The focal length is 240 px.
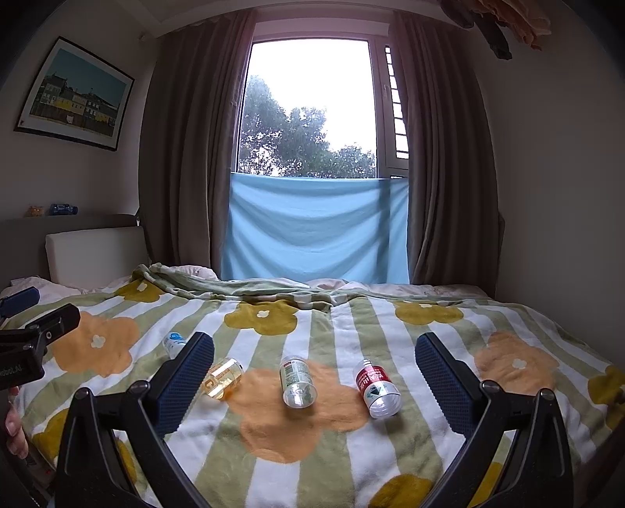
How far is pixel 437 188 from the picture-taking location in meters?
1.087

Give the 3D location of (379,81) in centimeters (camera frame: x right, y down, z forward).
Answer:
(44.6, -121.8, 122.2)

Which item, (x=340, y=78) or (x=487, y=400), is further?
(x=340, y=78)

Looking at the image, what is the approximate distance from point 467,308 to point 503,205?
0.868 meters

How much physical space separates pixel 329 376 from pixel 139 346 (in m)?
0.491

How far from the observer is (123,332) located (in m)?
0.495

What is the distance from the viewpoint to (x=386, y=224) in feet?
4.388

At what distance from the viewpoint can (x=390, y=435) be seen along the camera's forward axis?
0.296 m

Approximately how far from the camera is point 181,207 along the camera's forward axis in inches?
40.07

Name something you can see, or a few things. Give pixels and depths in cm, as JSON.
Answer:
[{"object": "bed", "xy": [391, 313], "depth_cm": 73.7}]

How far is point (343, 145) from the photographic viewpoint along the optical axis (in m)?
1.313

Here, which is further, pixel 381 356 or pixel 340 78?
pixel 340 78

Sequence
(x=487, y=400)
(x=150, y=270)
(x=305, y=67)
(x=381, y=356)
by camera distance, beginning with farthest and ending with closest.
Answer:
(x=305, y=67) → (x=150, y=270) → (x=381, y=356) → (x=487, y=400)

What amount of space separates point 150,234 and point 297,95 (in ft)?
3.993

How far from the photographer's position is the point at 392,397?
0.331 m

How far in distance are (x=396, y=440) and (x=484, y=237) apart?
1.310 metres

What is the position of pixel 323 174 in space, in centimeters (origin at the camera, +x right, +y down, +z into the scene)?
(5.8, -51.8, 133.5)

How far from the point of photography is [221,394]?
0.375 m
